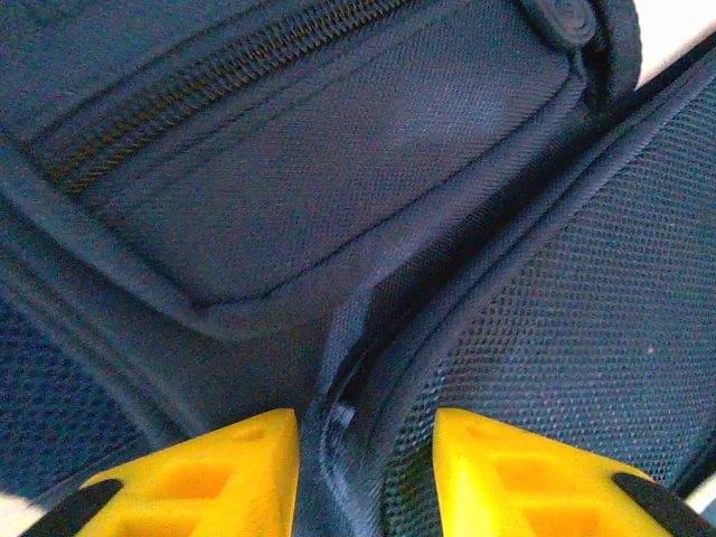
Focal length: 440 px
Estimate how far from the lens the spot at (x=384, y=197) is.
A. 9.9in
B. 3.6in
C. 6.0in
B. 3.6in

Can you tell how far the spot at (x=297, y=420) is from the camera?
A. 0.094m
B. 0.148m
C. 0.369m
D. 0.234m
A. 0.094m

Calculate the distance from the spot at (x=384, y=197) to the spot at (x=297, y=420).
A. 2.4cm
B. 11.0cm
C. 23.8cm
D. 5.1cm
D. 5.1cm

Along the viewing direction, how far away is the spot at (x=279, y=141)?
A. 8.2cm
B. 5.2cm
A. 8.2cm

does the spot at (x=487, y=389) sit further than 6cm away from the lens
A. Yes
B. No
A. Yes

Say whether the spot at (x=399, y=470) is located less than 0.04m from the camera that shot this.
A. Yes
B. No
B. No

